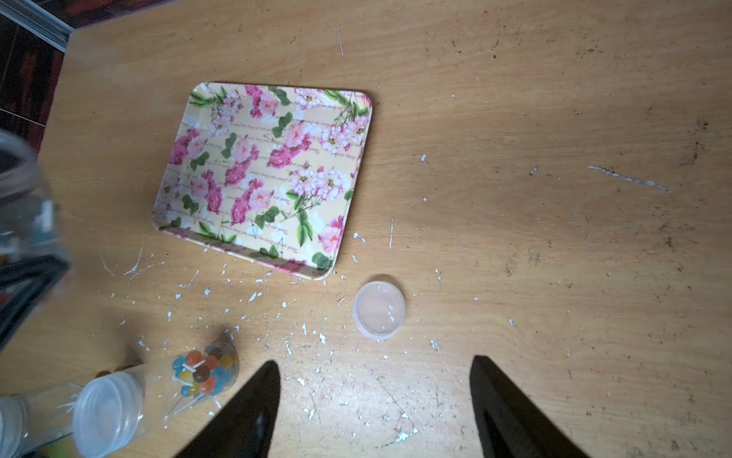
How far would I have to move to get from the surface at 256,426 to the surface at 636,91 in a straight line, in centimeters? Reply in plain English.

A straight line from the surface at 256,426 to the surface at 636,91 would be 37.3 centimeters long.

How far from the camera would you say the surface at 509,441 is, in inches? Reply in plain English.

The surface at 509,441 sits 2.7 inches from the camera.

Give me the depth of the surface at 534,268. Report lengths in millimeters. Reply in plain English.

The estimated depth of the surface at 534,268 from the camera is 240 millimeters.

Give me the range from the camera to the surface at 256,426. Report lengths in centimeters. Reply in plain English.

From the lens, the surface at 256,426 is about 7.9 centimeters away.

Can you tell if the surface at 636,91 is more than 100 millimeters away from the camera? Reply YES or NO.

YES

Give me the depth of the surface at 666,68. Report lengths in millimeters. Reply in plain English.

The distance from the camera to the surface at 666,68 is 237 millimeters.

